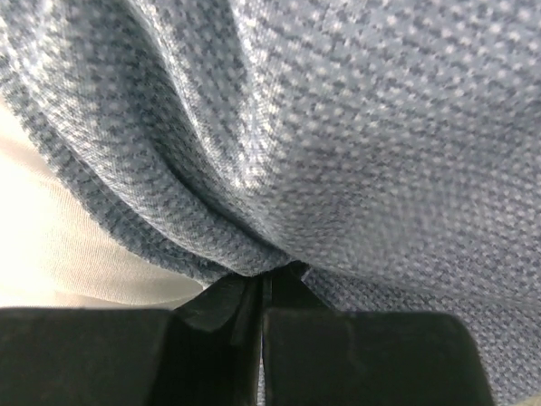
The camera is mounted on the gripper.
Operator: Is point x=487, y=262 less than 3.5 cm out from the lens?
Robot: No.
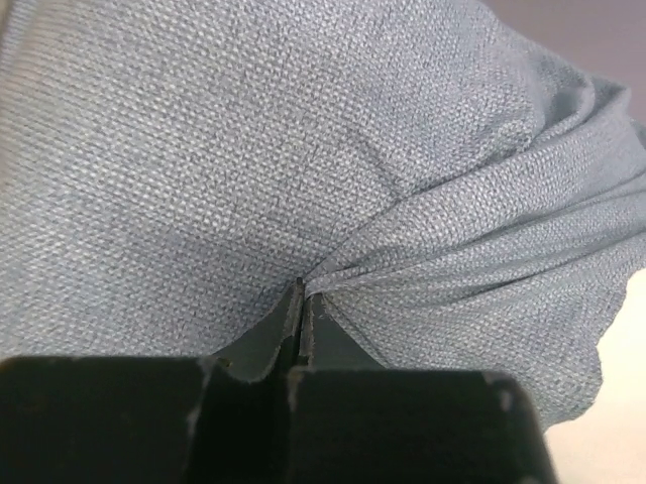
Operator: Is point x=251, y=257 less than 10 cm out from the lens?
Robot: No.
